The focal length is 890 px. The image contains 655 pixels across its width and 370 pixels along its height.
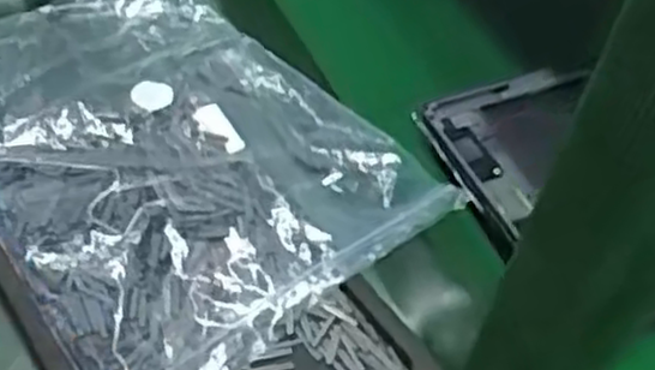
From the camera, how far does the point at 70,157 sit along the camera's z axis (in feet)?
1.55

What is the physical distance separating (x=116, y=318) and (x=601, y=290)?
22.3 cm

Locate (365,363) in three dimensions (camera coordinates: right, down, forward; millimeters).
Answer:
(18, 85, 429)

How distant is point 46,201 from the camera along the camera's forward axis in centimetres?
45.4

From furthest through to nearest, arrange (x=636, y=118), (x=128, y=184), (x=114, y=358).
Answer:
(x=128, y=184) > (x=114, y=358) > (x=636, y=118)

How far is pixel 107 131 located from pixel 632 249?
0.30 meters

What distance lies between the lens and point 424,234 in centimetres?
48.4

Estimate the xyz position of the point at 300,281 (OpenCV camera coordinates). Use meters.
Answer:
(-0.014, 0.048, 0.448)

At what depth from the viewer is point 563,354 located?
34.0 centimetres

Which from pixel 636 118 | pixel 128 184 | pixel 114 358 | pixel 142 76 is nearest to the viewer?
pixel 636 118

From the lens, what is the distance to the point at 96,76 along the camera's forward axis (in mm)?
525

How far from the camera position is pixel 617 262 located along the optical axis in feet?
0.98

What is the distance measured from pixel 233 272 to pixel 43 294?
9.5cm

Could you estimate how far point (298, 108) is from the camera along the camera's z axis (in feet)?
1.80

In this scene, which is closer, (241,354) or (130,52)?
(241,354)

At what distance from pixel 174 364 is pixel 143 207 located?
0.09m

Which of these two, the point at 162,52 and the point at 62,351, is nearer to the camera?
the point at 62,351

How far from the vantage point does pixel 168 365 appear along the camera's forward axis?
41.9cm

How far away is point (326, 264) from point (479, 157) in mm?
122

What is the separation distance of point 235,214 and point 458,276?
126mm

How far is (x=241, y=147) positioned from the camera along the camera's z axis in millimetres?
504

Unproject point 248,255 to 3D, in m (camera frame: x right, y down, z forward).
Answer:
(-0.041, 0.036, 0.459)

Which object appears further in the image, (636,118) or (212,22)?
(212,22)
